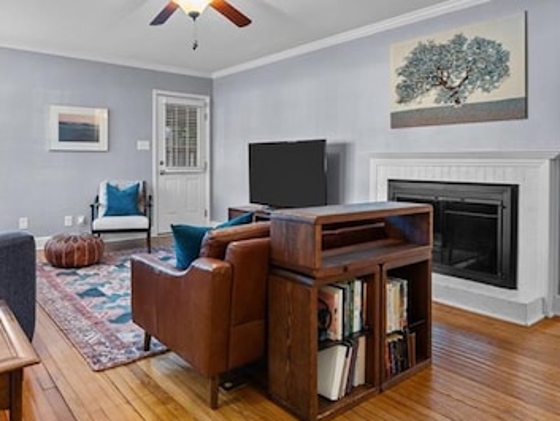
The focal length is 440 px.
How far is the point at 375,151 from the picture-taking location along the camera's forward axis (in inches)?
176

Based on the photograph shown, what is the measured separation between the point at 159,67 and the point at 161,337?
471 centimetres

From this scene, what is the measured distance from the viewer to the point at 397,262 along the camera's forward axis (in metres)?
2.31

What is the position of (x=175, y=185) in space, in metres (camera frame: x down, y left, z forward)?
(-0.39, 1.57, 6.46)

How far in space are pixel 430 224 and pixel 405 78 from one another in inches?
84.4

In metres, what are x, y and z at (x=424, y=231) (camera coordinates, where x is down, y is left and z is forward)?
(0.10, -0.79, 2.53)

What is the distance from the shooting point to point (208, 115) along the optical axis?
672cm

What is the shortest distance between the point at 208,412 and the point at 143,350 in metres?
0.75

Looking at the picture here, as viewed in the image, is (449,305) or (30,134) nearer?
(449,305)

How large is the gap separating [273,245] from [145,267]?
2.67 ft

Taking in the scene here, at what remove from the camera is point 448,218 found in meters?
3.87

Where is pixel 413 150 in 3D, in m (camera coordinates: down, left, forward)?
(-0.58, -1.23, 4.23)

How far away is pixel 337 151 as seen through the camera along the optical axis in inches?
196

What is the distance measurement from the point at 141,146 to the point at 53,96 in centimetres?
132

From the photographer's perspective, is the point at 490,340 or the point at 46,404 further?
the point at 490,340

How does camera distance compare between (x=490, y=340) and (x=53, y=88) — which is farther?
(x=53, y=88)

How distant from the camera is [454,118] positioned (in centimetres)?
389

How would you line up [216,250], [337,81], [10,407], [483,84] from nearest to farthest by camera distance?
[10,407] → [216,250] → [483,84] → [337,81]

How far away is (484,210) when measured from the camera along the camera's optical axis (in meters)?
3.65

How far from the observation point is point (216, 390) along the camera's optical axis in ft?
6.97

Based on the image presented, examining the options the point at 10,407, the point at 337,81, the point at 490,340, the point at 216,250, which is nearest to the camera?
the point at 10,407

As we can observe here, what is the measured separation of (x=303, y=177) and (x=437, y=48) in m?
1.93

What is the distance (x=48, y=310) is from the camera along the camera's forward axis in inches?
129
